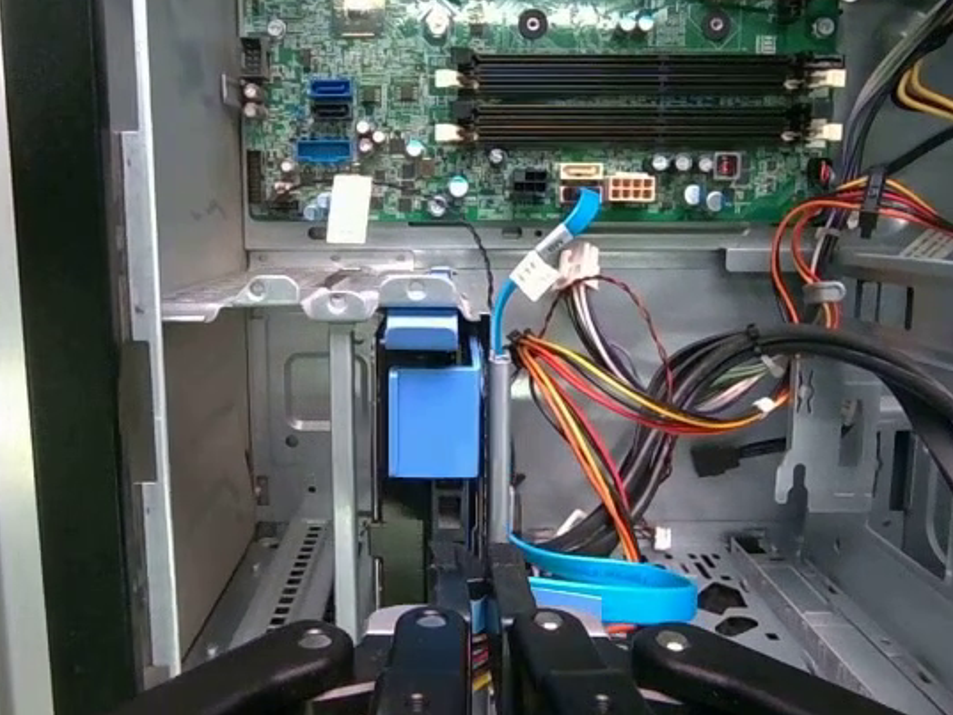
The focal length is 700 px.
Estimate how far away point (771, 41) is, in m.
0.288
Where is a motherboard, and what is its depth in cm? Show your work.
Location: (492, 43)
Edge pixels: (242, 45), (834, 45)
Size in pixels = 834 − 242 = 592 px
Real size ≈ 24.4 cm
Depth = focal length × real size / size in pixels = 700 × 24.4 / 592 = 28.9 cm
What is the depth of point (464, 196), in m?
0.296
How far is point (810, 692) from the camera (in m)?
0.093
